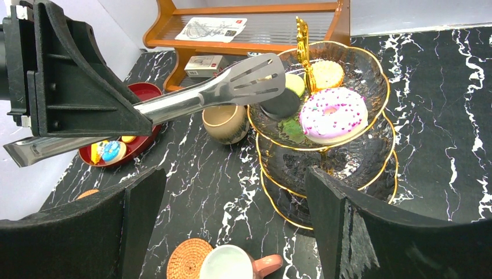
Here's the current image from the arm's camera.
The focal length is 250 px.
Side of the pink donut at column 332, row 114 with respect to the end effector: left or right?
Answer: right
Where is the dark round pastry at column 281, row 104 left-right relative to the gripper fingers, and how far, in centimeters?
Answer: right by 5.0
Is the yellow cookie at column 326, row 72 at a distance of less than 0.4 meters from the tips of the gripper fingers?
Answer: Yep.
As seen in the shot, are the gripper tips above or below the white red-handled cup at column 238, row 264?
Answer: Above.
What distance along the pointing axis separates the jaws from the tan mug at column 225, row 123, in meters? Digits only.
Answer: 0.281
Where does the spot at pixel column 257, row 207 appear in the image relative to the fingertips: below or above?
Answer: Below.
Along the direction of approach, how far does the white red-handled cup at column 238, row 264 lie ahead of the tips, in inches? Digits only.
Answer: 0.5
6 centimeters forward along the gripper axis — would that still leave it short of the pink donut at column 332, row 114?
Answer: Yep.
